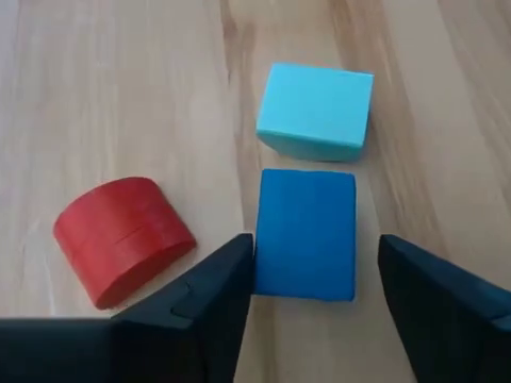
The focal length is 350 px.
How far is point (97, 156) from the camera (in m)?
0.135
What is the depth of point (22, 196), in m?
0.131
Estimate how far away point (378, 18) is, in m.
0.148
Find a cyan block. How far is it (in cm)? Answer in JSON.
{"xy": [313, 118], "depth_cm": 11.6}
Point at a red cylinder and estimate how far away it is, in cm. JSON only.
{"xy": [124, 235], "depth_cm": 10.5}
